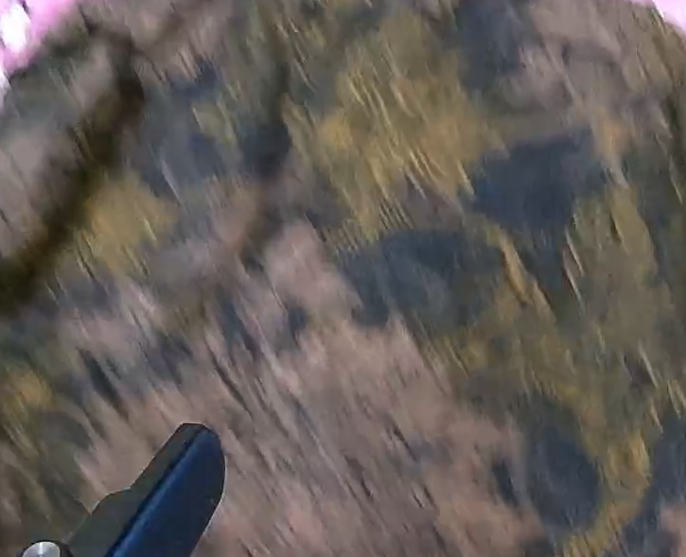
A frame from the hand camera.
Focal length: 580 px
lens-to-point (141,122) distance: 308 millimetres
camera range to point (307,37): 303 millimetres
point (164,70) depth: 320 millimetres
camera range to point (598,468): 167 millimetres
